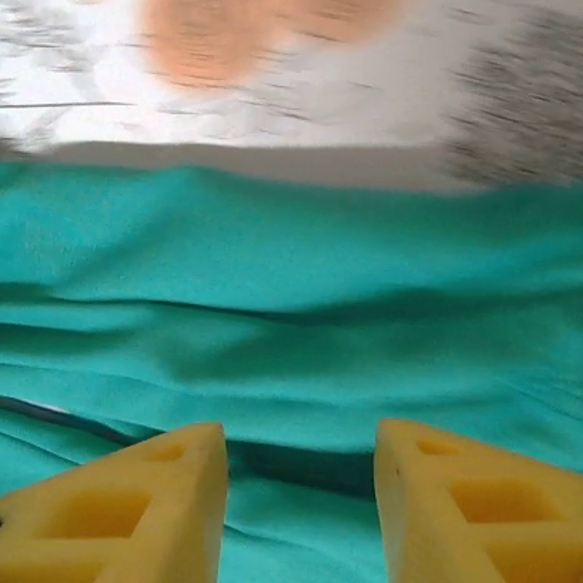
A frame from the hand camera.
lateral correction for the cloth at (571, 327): 6.4 centimeters to the right
